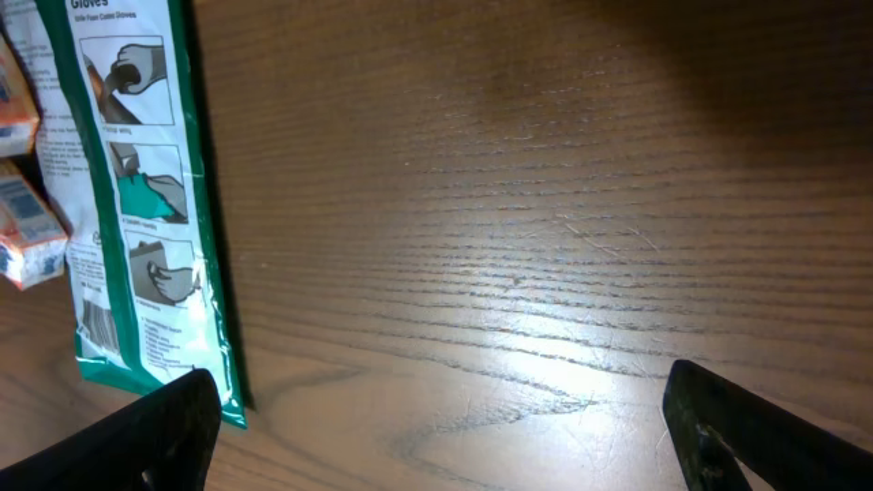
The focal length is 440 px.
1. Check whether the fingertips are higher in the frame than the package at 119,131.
no
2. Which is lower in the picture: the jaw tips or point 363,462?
point 363,462
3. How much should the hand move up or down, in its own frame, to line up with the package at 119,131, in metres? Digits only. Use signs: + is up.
0.032
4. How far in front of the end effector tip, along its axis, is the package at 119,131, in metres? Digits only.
0.147
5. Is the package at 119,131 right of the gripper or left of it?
left
